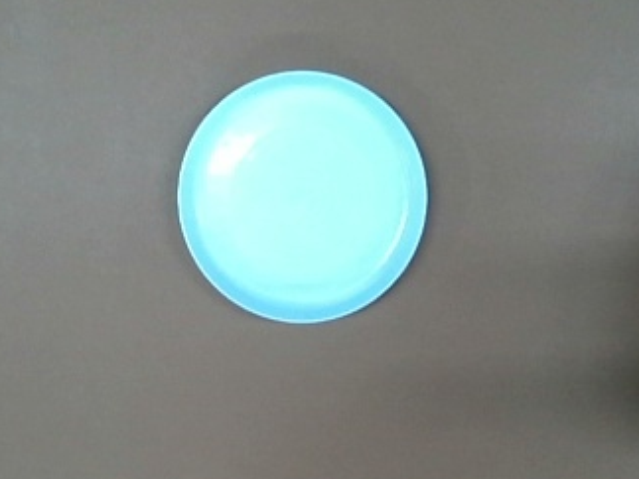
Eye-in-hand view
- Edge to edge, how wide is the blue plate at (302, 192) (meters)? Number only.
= 0.185
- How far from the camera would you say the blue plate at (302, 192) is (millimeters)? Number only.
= 577
